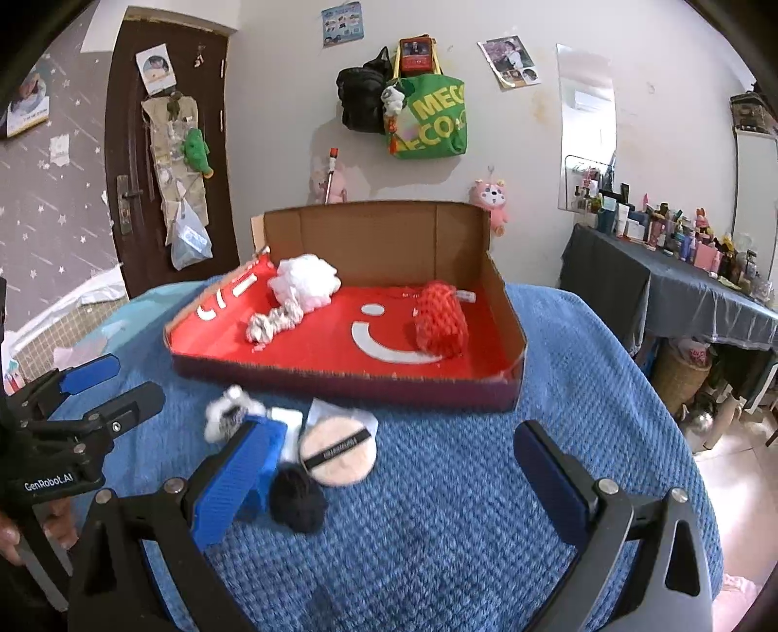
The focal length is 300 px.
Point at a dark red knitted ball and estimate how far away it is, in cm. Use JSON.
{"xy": [441, 325], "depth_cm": 28.9}
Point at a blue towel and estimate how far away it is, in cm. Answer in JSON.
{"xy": [447, 538], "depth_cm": 15.0}
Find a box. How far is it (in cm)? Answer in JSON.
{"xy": [384, 249], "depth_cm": 43.7}
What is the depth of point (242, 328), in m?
0.35
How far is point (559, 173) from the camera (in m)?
1.03
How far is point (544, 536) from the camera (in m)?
0.14
